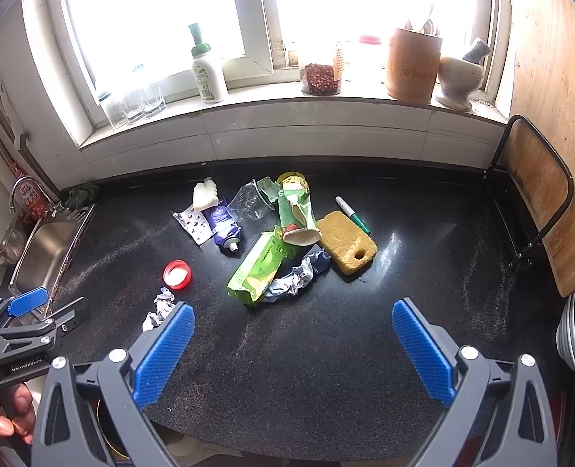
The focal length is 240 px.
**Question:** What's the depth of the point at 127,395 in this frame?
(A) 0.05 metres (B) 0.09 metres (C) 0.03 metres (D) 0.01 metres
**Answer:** (A)

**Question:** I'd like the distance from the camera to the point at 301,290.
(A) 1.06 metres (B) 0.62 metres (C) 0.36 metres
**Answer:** (C)

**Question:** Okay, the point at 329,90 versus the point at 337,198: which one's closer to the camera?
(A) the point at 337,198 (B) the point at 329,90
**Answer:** (B)

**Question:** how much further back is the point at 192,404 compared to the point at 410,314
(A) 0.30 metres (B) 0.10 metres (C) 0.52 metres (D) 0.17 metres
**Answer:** (D)

